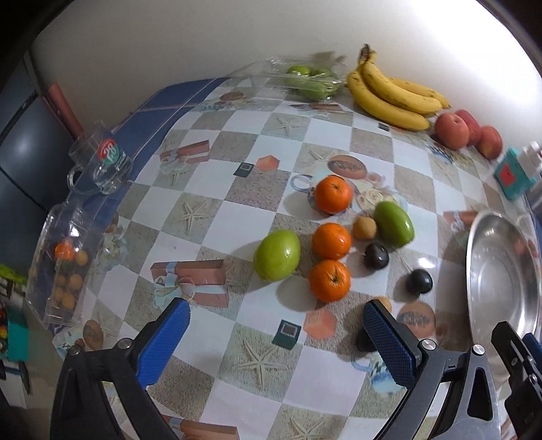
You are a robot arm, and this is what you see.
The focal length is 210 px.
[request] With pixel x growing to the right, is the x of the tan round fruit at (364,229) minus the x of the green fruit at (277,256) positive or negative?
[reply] positive
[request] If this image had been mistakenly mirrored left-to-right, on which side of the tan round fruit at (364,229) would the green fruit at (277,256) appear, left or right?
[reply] right
